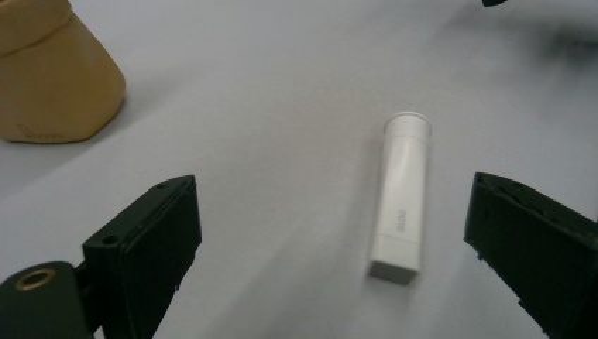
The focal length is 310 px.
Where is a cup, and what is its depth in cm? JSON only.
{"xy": [50, 78], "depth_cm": 16.1}
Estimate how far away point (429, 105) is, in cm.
21.1
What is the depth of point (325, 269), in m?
0.136
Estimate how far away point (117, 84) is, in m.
0.199
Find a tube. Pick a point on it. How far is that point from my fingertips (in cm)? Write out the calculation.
Where the fingertips would meet: pixel (327, 187), depth ≈ 11.2 cm
Tube: pixel (401, 205), depth ≈ 13.3 cm
Forward = object depth − fingertip depth = 13.3 − 11.2 = 2.1 cm
Right of the fingertips ≈ 3.5 cm
Down from the fingertips ≈ 0.9 cm
Straight-line distance = √(forward² + right² + down²) = √(2.1² + 3.5² + 0.9²) = 4.2 cm
